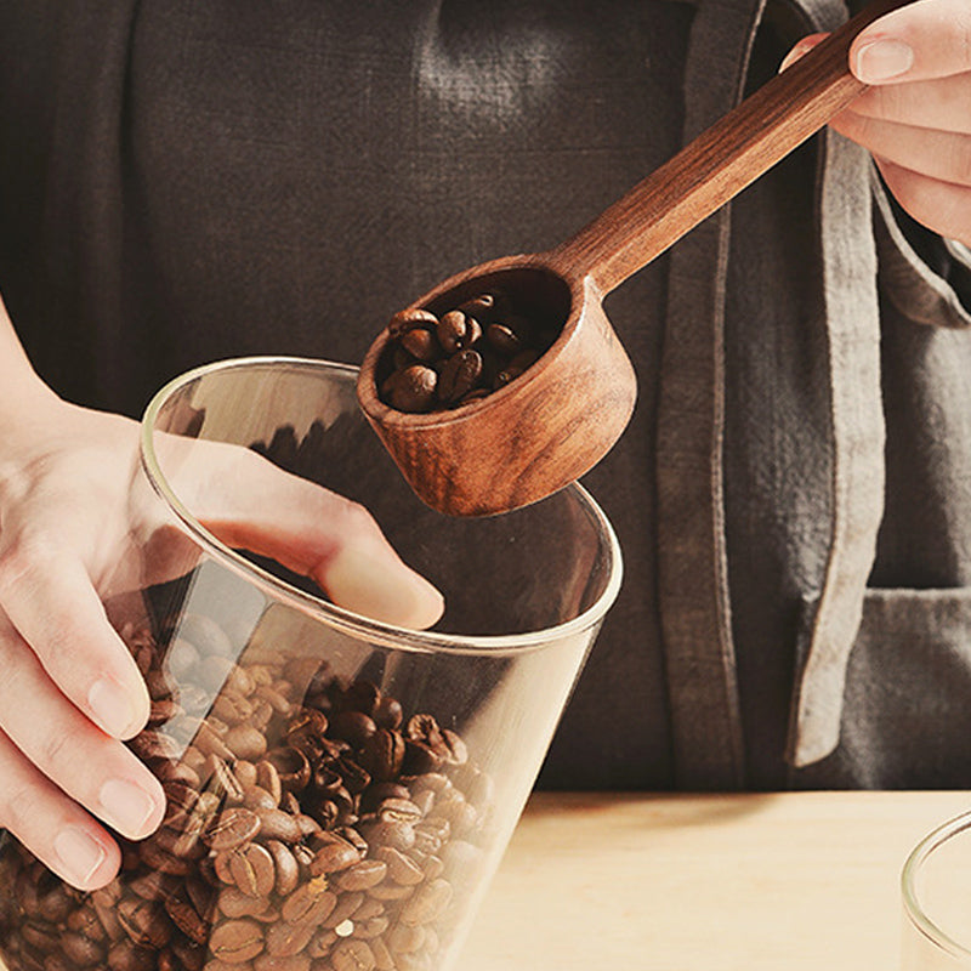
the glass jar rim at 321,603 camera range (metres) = 0.417
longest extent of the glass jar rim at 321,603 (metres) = 0.100
